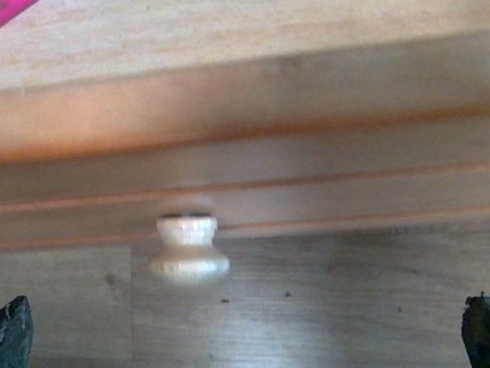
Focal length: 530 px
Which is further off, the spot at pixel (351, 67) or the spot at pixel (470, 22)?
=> The spot at pixel (470, 22) is further.
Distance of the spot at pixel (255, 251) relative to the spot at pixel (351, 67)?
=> Close to 41.1 cm.
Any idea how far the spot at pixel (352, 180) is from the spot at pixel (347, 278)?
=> ~36.4 cm
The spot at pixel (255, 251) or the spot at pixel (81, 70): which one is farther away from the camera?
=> The spot at pixel (255, 251) is farther.
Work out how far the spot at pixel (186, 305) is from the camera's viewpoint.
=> About 48.3 cm from the camera.
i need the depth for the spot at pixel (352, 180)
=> Close to 12.4 cm.
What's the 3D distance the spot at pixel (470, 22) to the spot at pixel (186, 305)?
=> approx 35.9 cm
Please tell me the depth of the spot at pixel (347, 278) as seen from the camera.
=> 47.2 cm, roughly.
